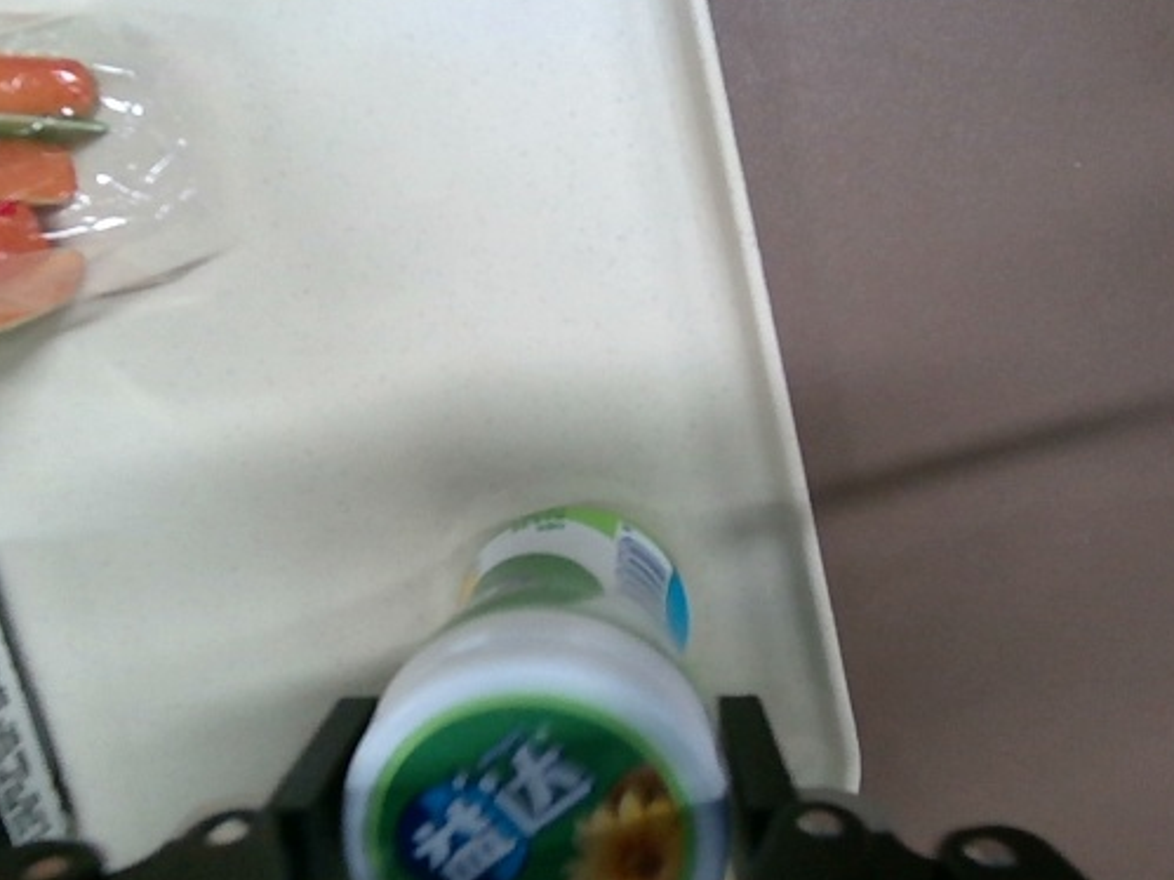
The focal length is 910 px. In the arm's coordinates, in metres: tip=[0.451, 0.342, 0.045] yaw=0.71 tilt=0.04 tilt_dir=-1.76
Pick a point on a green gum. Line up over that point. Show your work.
Green gum: at (537, 808)
Going straight down, the gripper lands at: (555, 729)
Gap right in the picture ≈ 0.001 m
Gap up in the picture ≈ 0.006 m (measured in the arm's xy plane; from this camera angle, the point appears below the landing spot)
Picture right, in the arm's axes = (cos(yaw), sin(yaw)) = (cos(0.71), sin(0.71)) = (0.758, 0.652)
Picture up, in the arm's axes = (-sin(yaw), cos(yaw)) = (-0.652, 0.758)
Move = gap right × picture right + gap up × picture up = 0.001 × (0.758, 0.652) + 0.006 × (-0.652, 0.758) = (-0.003, 0.005) m
New position = tip + move = (0.451, 0.342) + (-0.003, 0.005) = (0.448, 0.347) m
Length of the move = √((-0.003)² + 0.005²) = 0.006 m
Lined up before moving (within 0.02 m)? 0.006 < 0.02, so yes
